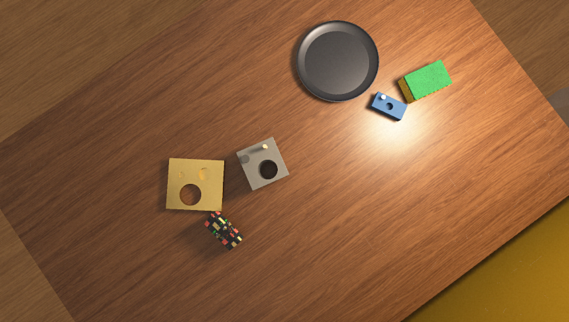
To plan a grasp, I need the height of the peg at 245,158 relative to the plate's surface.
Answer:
9 millimeters
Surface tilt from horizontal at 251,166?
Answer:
0 degrees
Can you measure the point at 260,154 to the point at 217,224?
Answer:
177 millimeters
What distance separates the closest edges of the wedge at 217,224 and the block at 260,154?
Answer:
95 millimeters
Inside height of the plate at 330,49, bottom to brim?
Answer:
11 millimeters
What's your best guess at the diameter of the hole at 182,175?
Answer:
14 millimeters
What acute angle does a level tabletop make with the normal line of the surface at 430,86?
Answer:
90 degrees
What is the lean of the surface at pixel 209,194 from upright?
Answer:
90 degrees
